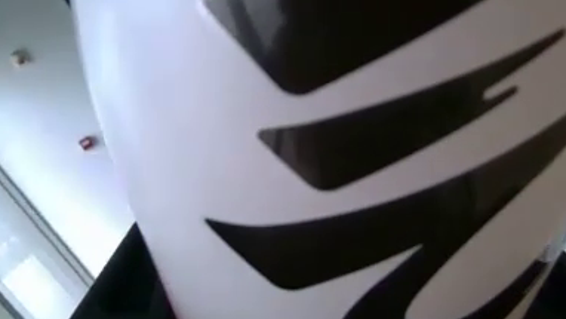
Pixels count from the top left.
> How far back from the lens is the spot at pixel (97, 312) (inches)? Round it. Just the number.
3
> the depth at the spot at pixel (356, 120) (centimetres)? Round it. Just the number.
5
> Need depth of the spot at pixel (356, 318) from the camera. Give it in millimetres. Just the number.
62
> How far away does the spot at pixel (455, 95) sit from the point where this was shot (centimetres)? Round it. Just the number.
5
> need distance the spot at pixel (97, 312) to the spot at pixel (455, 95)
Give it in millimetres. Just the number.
67
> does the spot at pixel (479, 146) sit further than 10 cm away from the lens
no
